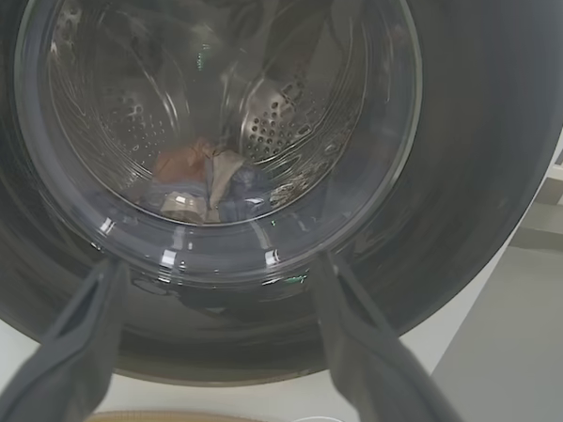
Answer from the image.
How far into the scene is pixel (47, 256), counting from the camera? No need to be exact.

33 centimeters

Please compare pixel (532, 393) and pixel (178, 239) and say which is nearer to the camera.

Pixel (178, 239)

Compute the depth of pixel (164, 352) in camera coordinates. No need to be exact.

38 centimeters

How much extra distance from the camera does pixel (137, 322) have compared with pixel (452, 21)? No need to be exact.

8 centimeters

If I'm looking through this camera, how far away is pixel (253, 367)? No need to be exact.

39 centimeters

Estimate the real-world distance between pixel (532, 393) and pixel (47, 256). No need to be exact.

84 centimeters

How long would a straight line from pixel (452, 21) to pixel (253, 367) be? No need to be exact.

30 centimeters

